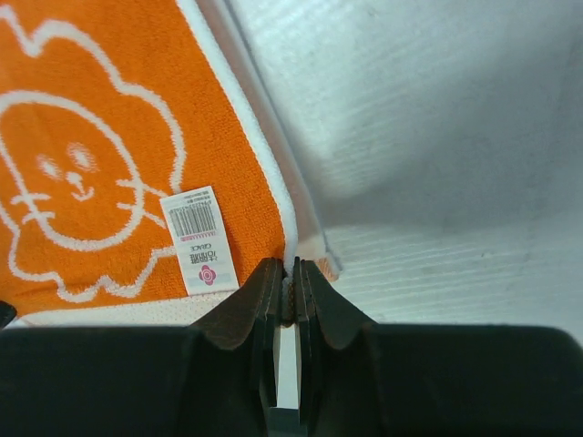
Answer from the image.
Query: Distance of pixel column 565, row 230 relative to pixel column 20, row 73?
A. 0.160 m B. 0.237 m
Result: B
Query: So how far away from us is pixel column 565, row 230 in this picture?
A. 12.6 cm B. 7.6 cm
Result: A
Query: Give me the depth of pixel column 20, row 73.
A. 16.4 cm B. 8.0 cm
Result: A
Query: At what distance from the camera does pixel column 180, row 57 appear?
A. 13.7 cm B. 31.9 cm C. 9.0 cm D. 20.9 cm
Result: A
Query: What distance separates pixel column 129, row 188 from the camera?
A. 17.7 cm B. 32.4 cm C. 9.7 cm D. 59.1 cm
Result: A
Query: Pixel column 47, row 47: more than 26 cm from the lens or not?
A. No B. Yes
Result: A
